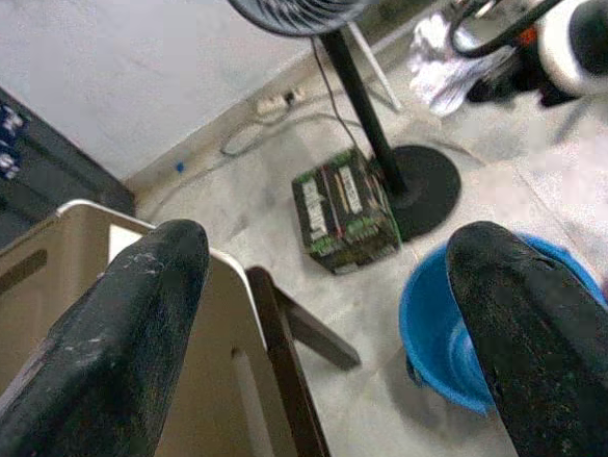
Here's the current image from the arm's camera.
- Out of the surface at <266, 324> and the surface at <584, 222>, which is closer in?
= surface at <266, 324>
- Checking: how far is the surface at <282, 408> from my camera right now? I need it in centimeters. Roughly is fine.
= 38
- What distance separates the surface at <22, 320> from the camera? I need it in centimeters. Roughly is fine.
= 33
- From where the camera sits, does the surface at <164, 309> lie nearer than the surface at <412, 340>? Answer yes or no.
= Yes.
- Find the distance between the surface at <412, 340> and the surface at <164, 309>. I need it in centimeters. Roughly is fine.
= 63
- what depth is the surface at <175, 320> at
I need it in centimeters. Roughly is fine.
= 8
